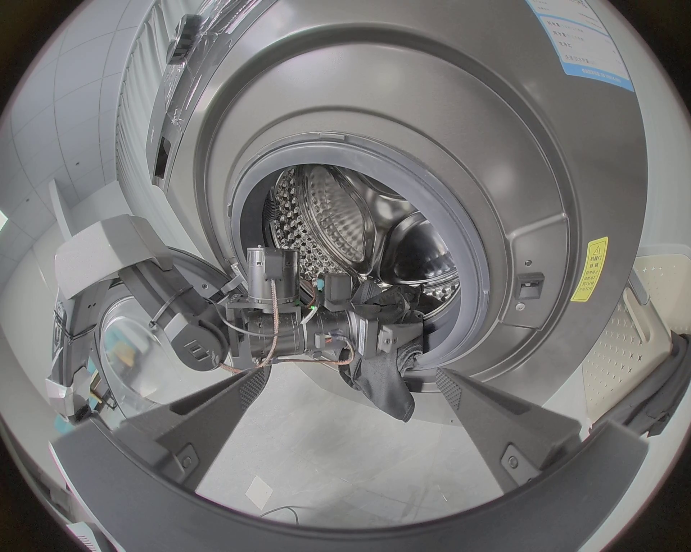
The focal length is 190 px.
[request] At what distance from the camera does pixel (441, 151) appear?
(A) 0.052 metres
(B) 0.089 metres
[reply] B
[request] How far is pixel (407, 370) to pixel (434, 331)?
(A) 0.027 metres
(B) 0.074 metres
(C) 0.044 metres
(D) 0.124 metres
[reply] B
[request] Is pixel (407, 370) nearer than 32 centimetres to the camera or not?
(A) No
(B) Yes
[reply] B
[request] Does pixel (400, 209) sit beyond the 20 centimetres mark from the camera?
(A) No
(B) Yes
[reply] B
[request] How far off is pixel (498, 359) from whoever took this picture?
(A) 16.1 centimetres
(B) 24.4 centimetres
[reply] A
